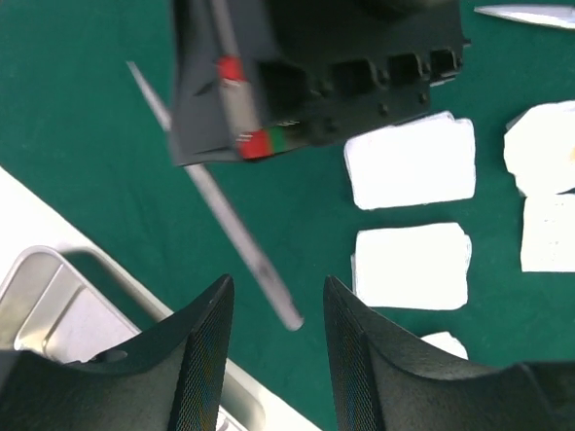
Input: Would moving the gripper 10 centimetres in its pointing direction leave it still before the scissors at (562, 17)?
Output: Yes.
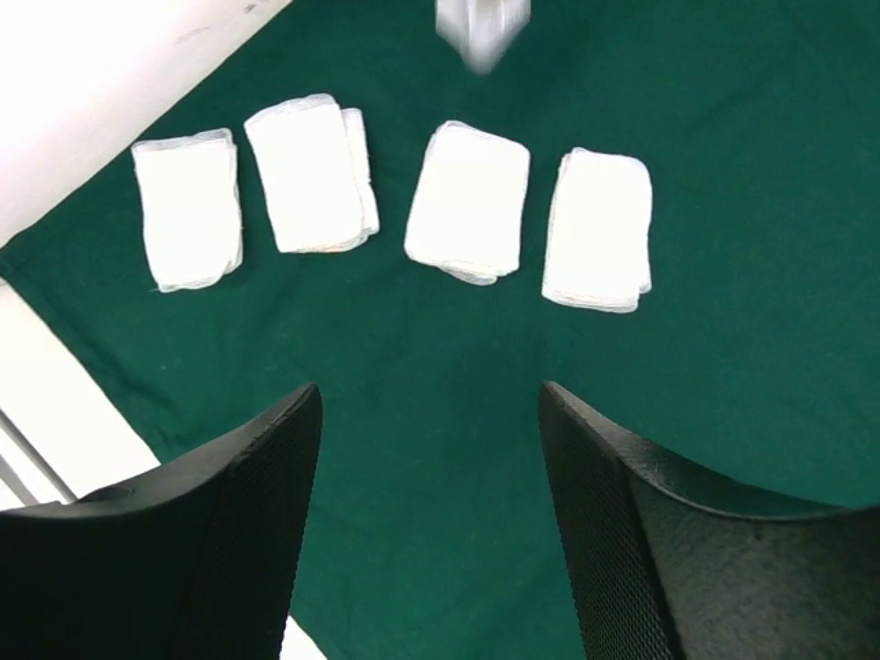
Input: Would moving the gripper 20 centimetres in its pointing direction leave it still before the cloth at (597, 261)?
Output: No.
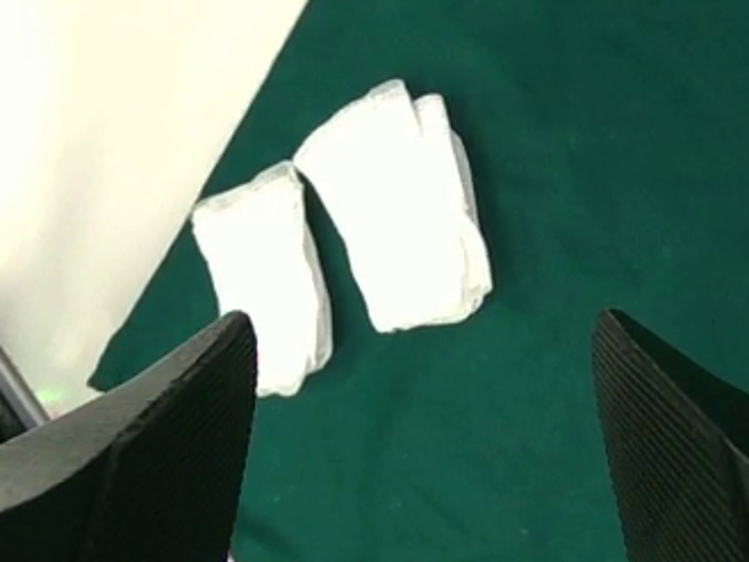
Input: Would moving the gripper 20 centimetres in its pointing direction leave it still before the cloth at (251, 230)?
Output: No.
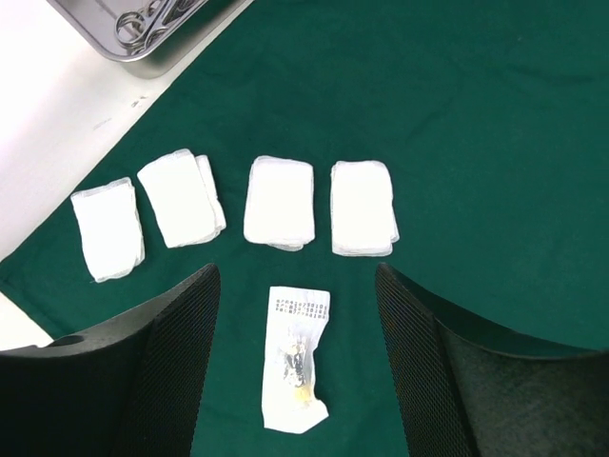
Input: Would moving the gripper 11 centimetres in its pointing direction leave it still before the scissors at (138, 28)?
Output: Yes.
